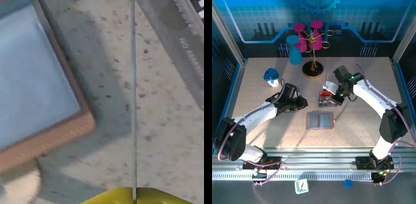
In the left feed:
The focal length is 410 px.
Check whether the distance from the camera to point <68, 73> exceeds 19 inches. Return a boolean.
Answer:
False
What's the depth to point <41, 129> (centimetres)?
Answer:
22.4 centimetres.
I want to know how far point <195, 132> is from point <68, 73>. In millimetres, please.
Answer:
77 millimetres.
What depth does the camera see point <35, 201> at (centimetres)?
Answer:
24.1 centimetres.
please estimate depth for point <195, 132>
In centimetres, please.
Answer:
22.7 centimetres.
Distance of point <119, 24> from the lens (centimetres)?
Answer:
22.0 centimetres.
